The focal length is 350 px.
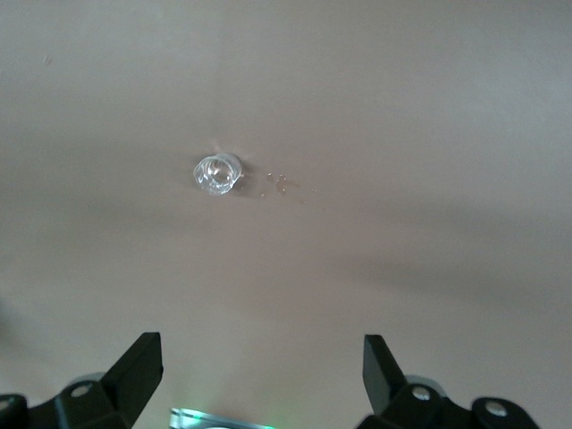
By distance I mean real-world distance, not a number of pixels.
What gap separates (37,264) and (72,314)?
0.324ft

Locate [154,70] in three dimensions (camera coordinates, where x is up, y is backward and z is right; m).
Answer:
(0.191, -0.450, -0.176)

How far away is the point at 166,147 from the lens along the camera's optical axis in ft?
1.575

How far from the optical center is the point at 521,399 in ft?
1.791

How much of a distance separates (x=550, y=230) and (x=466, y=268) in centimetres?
11.9

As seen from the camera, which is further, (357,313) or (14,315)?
(14,315)

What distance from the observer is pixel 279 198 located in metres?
0.486

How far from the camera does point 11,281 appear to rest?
57.0cm

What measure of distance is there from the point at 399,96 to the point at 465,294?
29.9 centimetres

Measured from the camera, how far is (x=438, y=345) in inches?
20.92

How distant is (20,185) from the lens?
516 mm

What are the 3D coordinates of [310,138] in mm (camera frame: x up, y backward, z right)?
(103, -458, 30)

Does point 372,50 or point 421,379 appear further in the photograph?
point 421,379

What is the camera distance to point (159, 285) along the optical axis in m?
0.547

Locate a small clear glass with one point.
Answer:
[216,174]

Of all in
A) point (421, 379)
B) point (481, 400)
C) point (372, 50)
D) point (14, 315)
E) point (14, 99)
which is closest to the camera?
point (481, 400)

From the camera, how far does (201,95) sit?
0.455m

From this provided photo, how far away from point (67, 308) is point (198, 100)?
0.416 m
